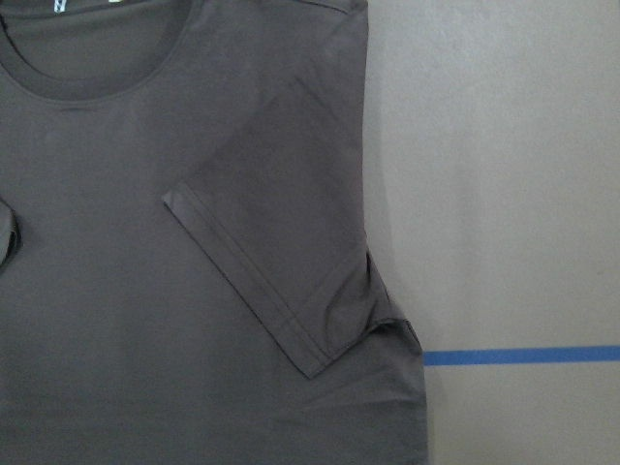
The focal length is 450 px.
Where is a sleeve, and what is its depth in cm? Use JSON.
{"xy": [272, 207], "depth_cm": 32.7}
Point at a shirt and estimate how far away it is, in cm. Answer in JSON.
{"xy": [199, 314], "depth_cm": 33.2}
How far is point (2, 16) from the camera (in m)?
0.38
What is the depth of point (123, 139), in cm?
35.4
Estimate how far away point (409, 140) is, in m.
0.32
